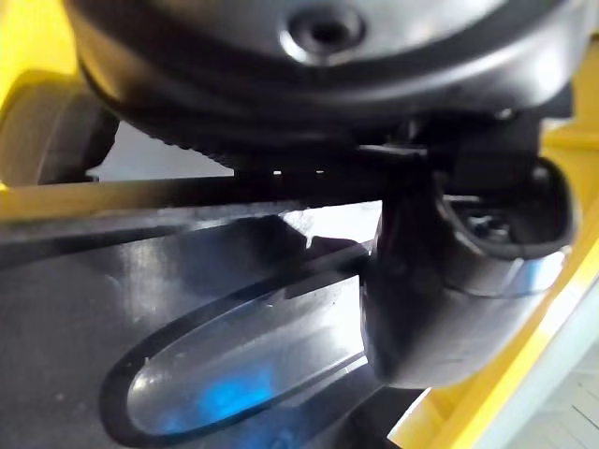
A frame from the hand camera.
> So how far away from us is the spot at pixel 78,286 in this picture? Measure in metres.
about 0.063 m
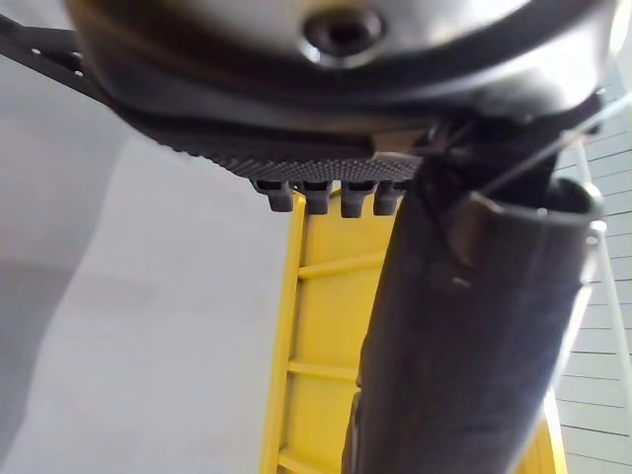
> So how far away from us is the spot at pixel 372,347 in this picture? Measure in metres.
about 0.069 m
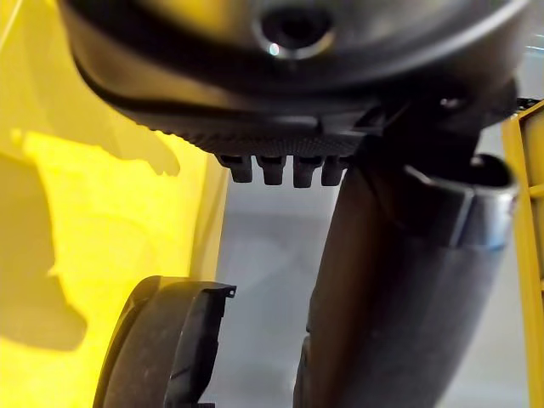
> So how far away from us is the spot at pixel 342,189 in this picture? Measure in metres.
about 0.067 m
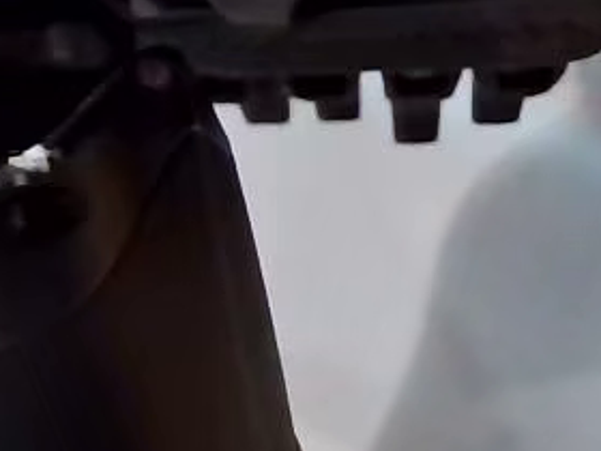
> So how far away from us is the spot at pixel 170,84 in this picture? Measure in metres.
about 0.068 m
